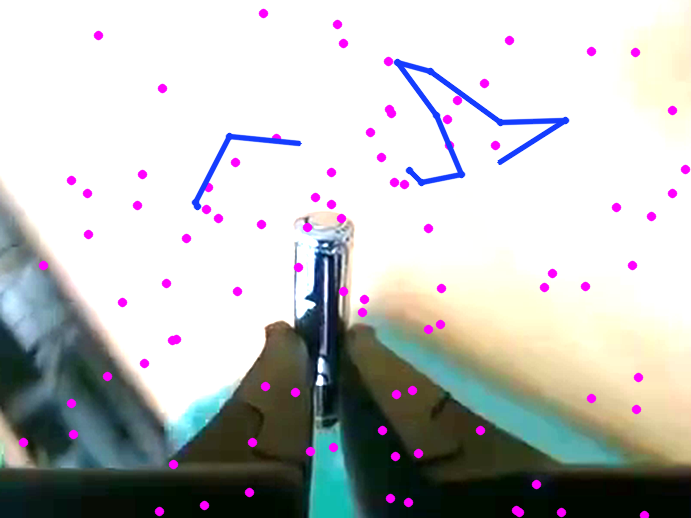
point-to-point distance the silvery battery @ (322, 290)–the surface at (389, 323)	4.9 inches.
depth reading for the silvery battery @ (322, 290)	3.8 inches.
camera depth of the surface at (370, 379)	3.3 inches.
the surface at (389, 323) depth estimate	8.6 inches.
